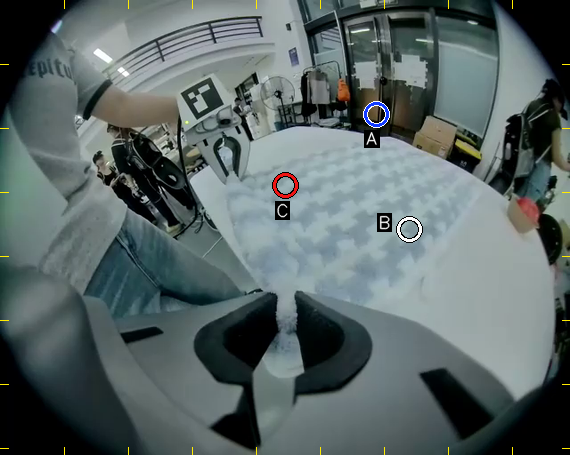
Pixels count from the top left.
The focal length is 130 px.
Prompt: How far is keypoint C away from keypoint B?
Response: 21.5 centimeters

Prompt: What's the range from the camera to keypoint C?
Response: 25.2 centimeters

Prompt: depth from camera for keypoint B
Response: 14.4 centimeters

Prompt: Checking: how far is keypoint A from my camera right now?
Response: 190.8 centimeters

